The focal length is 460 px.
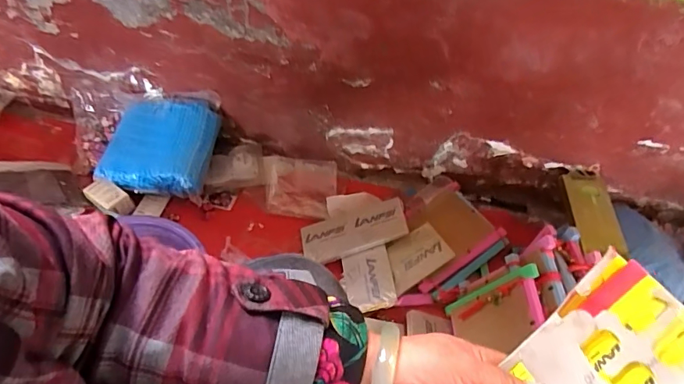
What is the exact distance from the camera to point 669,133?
0.79m

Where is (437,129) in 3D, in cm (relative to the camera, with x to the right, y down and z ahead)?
(18.5, -12.2, 89.7)

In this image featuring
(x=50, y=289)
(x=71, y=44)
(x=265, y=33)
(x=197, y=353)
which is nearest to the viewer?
(x=50, y=289)

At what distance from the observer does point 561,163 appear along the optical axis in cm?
90.2

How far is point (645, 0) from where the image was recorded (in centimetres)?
61.7

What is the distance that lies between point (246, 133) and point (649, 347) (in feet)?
2.85

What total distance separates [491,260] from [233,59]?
629 mm

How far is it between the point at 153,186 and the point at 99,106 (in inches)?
10.58

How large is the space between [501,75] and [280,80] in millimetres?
402

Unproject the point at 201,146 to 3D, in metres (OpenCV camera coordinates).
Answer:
(-0.294, -0.095, 0.968)

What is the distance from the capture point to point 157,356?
0.30m

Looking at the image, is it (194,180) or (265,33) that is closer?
(265,33)

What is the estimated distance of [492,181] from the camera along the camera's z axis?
984 mm

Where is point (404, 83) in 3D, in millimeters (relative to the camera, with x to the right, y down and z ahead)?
(111, -193, 819)

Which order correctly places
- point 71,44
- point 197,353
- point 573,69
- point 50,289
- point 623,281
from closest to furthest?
1. point 50,289
2. point 197,353
3. point 623,281
4. point 573,69
5. point 71,44

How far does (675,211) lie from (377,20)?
73.3cm

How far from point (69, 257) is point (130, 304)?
4.9 centimetres

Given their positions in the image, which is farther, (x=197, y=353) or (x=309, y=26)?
(x=309, y=26)

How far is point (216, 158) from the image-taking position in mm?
1014

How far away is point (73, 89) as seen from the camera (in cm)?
104.6

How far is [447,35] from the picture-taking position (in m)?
0.73

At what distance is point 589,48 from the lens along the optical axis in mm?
697
